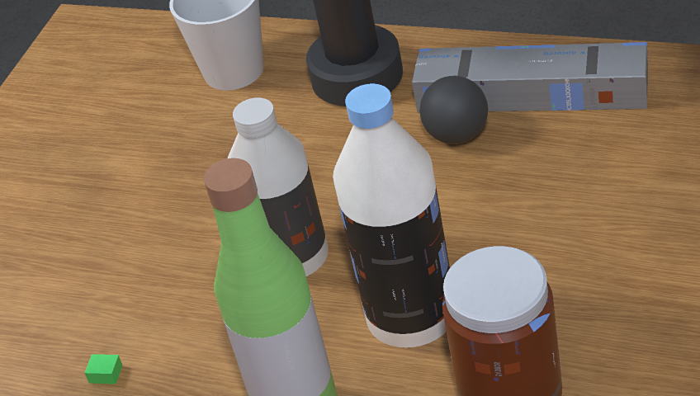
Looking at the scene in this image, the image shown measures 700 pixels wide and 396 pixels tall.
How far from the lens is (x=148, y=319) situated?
1139 millimetres

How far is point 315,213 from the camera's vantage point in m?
1.124

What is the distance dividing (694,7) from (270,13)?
2.676 ft

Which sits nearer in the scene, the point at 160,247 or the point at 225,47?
the point at 160,247

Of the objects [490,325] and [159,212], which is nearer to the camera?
[490,325]

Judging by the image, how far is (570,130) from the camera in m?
1.219

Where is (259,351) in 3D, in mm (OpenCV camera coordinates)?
(-59, 100, 958)

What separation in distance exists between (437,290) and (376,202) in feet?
0.348

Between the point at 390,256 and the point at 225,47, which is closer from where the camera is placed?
the point at 390,256

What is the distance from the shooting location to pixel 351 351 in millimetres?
1081

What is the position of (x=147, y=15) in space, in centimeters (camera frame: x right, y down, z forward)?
(-19.9, -18.0, 144.5)

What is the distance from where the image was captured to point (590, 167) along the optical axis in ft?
3.879

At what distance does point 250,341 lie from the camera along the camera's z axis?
3.125 feet

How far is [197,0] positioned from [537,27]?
4.866ft

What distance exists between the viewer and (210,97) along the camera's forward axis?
4.369ft

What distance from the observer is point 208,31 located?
50.30 inches

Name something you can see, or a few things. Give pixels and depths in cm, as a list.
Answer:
- jar (501, 325): 92.9 cm
- cup (223, 40): 128.7 cm

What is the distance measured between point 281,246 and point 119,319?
25.8cm
